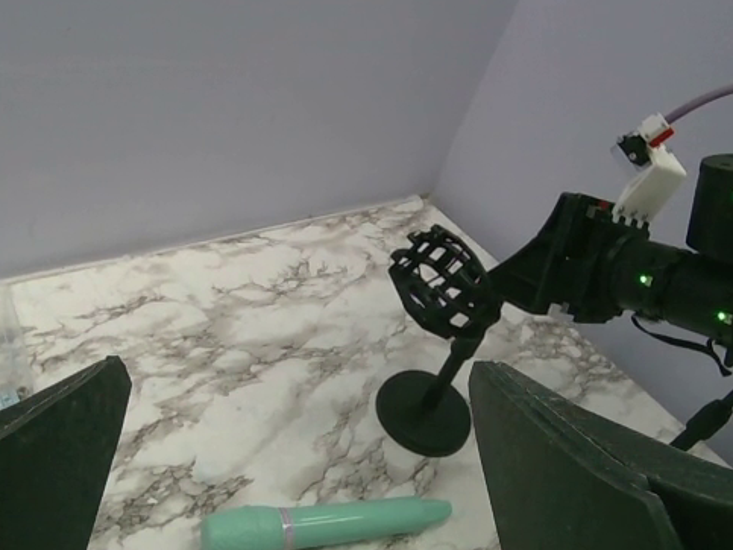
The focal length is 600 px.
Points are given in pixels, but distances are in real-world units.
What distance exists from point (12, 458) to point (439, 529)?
1.758 feet

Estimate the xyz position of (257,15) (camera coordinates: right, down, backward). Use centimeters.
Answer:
(-11.6, -27.3, -63.3)

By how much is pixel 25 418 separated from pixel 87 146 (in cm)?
57.4

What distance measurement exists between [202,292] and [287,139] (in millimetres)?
229

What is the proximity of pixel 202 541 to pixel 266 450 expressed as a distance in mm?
125

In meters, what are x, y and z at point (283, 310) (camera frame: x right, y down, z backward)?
(-0.103, 0.044, -0.726)

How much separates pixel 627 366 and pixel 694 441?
245mm

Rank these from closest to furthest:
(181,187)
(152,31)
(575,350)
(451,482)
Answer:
(152,31) < (451,482) < (181,187) < (575,350)

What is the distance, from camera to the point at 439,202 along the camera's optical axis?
108.5 centimetres

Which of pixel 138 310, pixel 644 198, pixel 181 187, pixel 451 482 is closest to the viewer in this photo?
pixel 644 198

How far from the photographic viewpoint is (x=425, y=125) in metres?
0.948

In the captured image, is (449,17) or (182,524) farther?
(449,17)

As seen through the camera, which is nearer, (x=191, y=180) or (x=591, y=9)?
(x=191, y=180)

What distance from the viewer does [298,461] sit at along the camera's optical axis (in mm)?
571

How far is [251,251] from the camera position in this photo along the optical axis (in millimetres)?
796

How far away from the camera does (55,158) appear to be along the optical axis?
1.921ft

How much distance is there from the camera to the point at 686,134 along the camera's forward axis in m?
0.767

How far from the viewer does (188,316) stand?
0.670m

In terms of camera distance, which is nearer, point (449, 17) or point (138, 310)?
point (138, 310)

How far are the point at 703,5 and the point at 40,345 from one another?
2.725 ft

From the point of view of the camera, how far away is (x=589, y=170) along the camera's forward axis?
86.9 centimetres

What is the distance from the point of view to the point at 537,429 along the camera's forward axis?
10.5cm

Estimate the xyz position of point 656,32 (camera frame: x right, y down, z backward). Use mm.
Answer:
(357, -299, -769)
